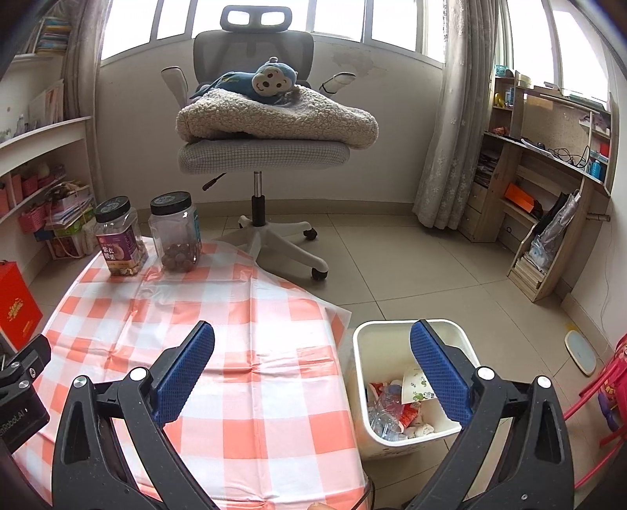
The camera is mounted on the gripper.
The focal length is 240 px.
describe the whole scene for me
A room with a checked tablecloth in the foreground holding two jars with black lids, next to a white bin with trash in it. Behind that is a wheeled office chair with a fleecy cushion and a plush toy, in front of windows with grey curtains. There are shelves on the left, a cluttered wooden desk on the right, and black gripper arms with blue pads at the bottom.
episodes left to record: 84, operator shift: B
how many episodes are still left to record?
84 episodes
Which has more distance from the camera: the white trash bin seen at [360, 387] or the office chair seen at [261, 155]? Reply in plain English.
Farther: the office chair
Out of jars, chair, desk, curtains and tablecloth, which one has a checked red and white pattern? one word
Tablecloth
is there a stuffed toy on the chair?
Yes, a plush toy in blue is lying on the chair's cushion.
